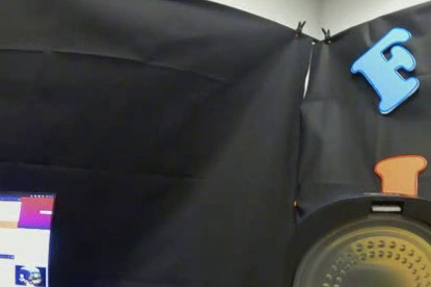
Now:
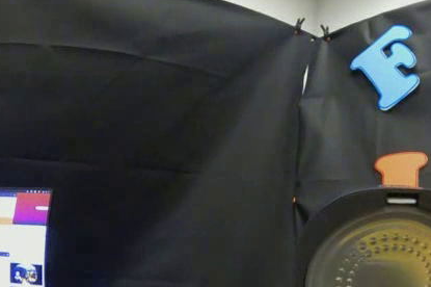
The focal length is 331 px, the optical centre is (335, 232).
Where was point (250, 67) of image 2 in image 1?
[251, 71]
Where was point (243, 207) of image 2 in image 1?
[244, 210]
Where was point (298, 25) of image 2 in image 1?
[299, 28]
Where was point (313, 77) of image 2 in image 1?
[314, 81]
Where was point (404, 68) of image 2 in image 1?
[404, 71]
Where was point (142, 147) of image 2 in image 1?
[144, 151]
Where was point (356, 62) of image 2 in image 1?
[357, 66]
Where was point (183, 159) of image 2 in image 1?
[184, 163]
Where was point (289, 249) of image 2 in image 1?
[289, 251]
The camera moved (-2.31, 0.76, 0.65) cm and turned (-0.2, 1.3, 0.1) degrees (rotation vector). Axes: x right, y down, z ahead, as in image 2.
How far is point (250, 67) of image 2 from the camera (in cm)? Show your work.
Match in image 1: (251, 71)
Lens distortion: too large to triangulate
Estimated depth ≈ 96.5 cm
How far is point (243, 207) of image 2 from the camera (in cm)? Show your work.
Match in image 1: (244, 210)
Lens distortion: small
Corrected for the turn = (244, 210) rotated by (0.2, -1.3, -0.1) degrees = (236, 209)
Shift in x = 236 - 243 = -7 px, too small to triangulate
Estimated depth ≈ 94.5 cm
